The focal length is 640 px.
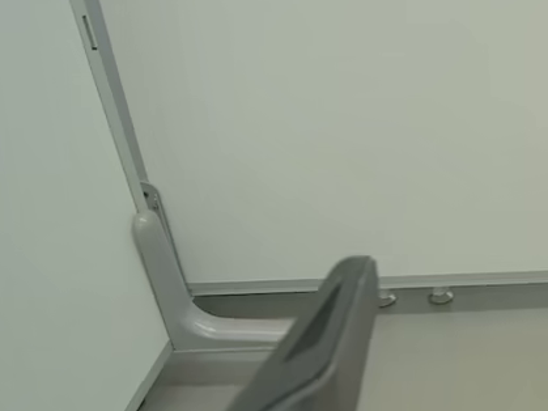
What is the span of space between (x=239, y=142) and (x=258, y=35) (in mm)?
136

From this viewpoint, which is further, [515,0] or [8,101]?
[515,0]

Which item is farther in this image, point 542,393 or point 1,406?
point 542,393

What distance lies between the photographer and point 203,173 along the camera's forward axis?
2.946ft

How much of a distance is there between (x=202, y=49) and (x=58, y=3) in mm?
174

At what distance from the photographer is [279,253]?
3.044ft

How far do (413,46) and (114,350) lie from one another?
470mm

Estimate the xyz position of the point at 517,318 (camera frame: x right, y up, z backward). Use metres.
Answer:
(0.347, -0.166, -0.887)

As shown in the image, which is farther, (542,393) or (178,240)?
(178,240)

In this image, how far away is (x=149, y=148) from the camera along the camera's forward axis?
0.897 m

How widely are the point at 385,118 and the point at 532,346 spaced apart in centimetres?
37.1

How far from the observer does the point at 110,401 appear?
2.417 ft

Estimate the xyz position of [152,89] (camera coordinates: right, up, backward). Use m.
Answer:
(-0.136, 0.137, -0.860)

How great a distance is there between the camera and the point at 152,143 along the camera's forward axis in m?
0.893

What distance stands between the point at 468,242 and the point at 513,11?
0.313 meters

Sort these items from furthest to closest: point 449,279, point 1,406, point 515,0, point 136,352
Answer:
1. point 449,279
2. point 136,352
3. point 515,0
4. point 1,406

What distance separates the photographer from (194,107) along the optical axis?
2.815 feet

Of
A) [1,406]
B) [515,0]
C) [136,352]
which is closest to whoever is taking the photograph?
[1,406]

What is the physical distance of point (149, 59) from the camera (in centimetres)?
84.3

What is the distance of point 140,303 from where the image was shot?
0.802 m

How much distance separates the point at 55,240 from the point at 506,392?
52.5cm

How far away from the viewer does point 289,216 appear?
89.9 cm

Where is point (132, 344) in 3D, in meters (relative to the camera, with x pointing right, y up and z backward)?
(-0.149, -0.155, -0.781)
